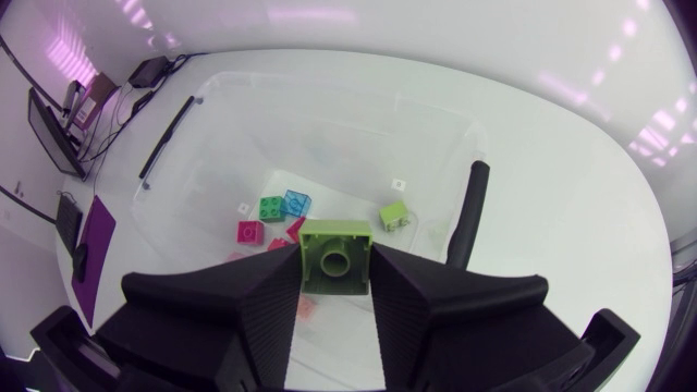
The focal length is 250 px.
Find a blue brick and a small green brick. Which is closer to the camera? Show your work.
Blue brick: pixel (294, 204), depth ≈ 33.4 cm
Small green brick: pixel (394, 213), depth ≈ 27.8 cm
Comparison: 27.8 < 33.4
Answer: small green brick
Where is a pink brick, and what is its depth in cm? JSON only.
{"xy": [249, 231], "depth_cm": 32.1}
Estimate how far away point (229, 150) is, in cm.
28.9
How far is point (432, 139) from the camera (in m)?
0.187
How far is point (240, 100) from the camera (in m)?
0.252
